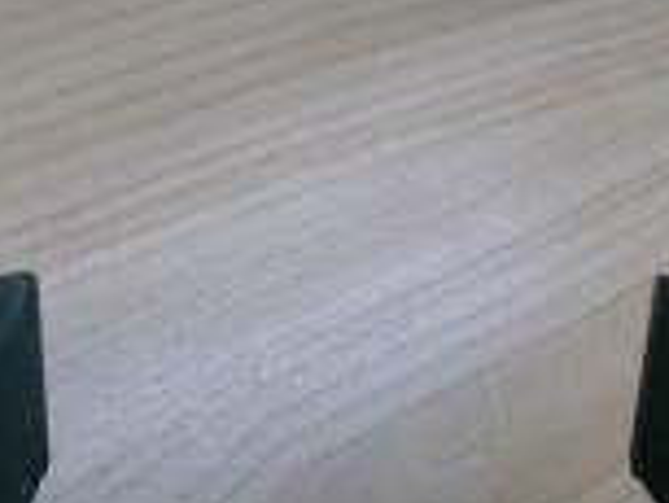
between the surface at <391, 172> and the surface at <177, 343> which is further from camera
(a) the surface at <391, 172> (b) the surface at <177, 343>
a
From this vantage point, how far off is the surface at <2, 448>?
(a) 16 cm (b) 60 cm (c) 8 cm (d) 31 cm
c
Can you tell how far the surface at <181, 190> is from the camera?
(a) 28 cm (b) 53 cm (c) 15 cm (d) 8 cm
c
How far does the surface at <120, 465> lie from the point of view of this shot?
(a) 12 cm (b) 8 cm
a
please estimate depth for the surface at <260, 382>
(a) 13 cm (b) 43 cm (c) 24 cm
a
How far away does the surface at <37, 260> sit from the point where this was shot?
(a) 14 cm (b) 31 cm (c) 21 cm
a
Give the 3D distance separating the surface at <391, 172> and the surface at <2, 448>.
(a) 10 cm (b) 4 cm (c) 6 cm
a
